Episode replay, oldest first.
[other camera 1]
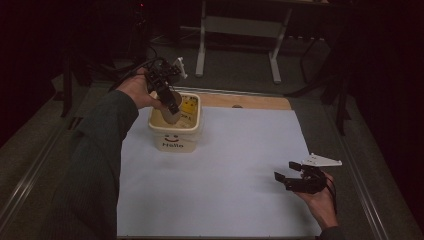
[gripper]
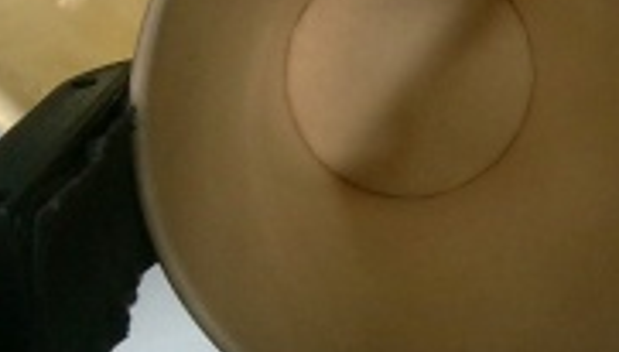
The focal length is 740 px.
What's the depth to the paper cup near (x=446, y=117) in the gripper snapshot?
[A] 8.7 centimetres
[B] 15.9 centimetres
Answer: B
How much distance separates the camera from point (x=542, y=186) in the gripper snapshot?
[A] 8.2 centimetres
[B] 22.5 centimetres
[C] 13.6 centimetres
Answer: C
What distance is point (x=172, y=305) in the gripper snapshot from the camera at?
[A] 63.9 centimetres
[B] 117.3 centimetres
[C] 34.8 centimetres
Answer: C
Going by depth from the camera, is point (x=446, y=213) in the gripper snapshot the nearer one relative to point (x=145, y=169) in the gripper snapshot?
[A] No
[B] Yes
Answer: A
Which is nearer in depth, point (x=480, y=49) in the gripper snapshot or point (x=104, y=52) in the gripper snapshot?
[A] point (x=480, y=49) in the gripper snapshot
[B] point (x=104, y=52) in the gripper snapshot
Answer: A
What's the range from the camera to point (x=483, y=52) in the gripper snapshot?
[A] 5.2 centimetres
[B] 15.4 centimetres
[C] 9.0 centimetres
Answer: B
